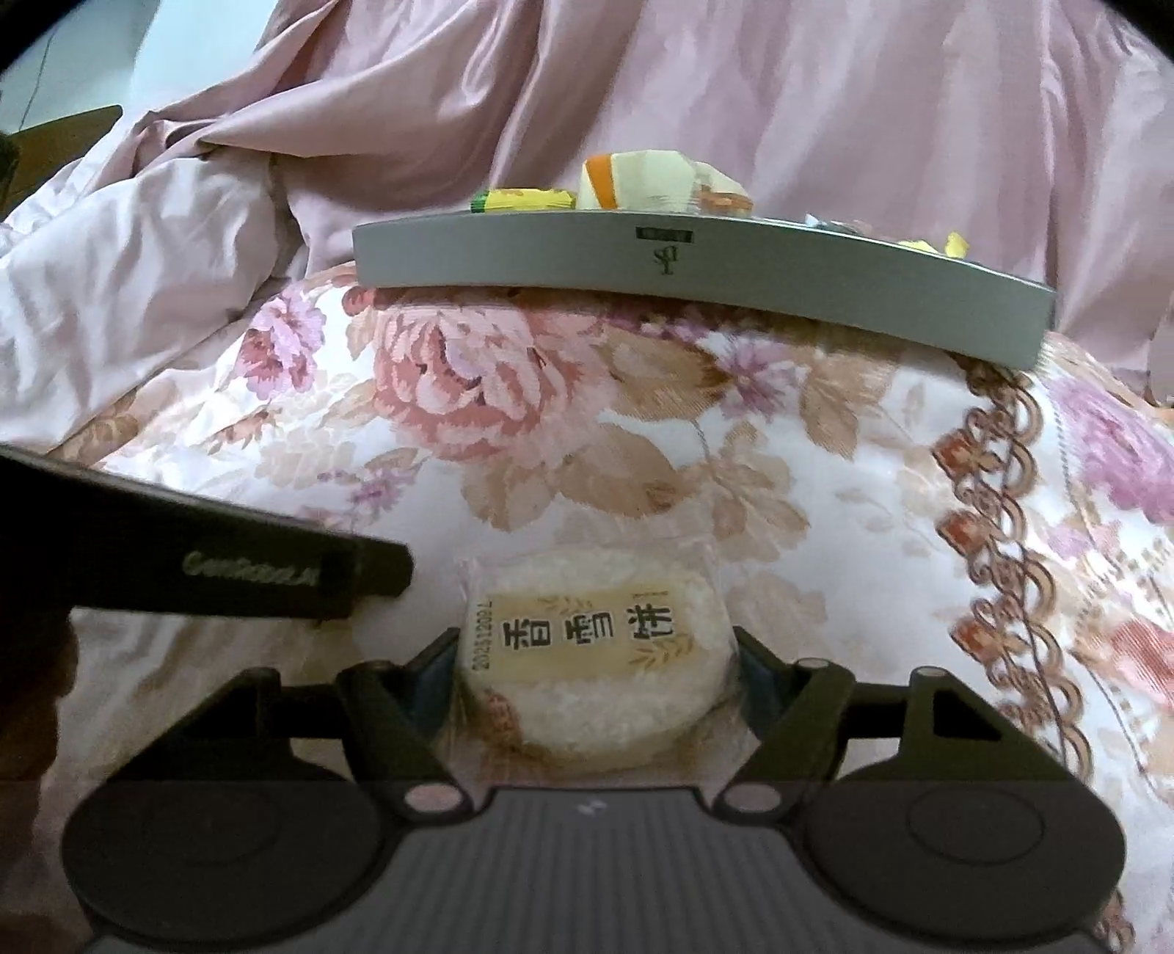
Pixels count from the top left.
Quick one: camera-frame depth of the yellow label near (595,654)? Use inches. Approximately 4.8 inches.
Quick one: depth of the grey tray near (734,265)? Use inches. Approximately 7.7 inches.
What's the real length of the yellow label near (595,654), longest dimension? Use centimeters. Maybe 5.1 centimeters.
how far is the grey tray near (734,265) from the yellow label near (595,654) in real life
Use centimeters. About 15.8 centimeters apart.
